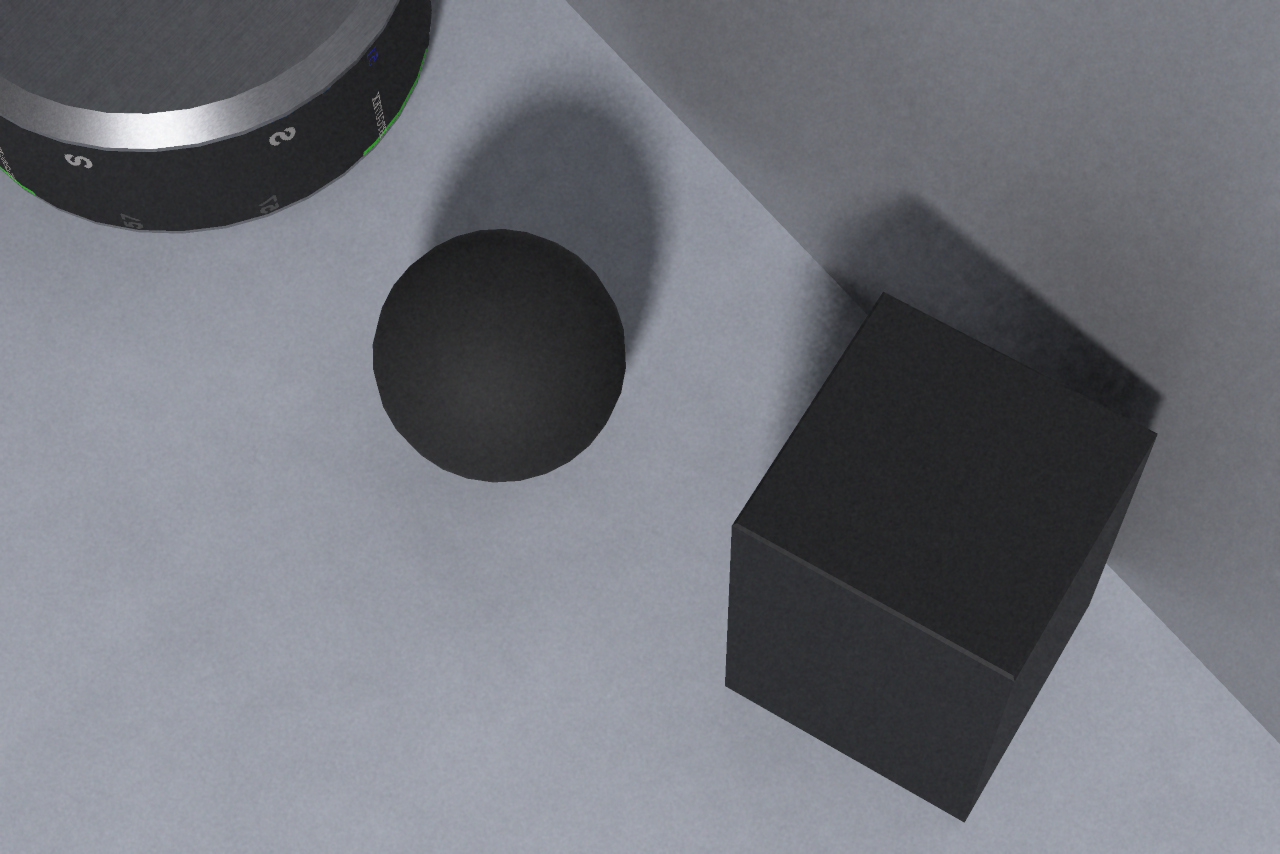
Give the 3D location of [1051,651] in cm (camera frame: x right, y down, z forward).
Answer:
(6.0, 3.3, 36.3)

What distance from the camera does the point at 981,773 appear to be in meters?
0.36

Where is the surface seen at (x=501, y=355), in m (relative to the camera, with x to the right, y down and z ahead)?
(-0.021, -0.011, 0.372)

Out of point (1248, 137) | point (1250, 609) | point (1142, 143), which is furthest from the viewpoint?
point (1250, 609)

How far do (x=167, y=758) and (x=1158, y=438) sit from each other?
0.16m

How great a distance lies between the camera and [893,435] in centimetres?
33.6

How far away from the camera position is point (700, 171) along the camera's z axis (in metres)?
0.43

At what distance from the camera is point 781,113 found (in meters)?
0.40

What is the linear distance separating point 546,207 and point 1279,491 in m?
0.15

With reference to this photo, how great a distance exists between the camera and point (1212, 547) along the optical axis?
361 mm

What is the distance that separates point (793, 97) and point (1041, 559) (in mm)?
96

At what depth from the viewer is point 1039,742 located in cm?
38.4

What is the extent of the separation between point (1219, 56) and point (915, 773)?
132 millimetres

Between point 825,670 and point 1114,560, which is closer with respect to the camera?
point 825,670

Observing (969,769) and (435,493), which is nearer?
(969,769)

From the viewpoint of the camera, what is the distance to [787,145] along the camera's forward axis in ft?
1.32

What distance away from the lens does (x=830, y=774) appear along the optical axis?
38.3cm
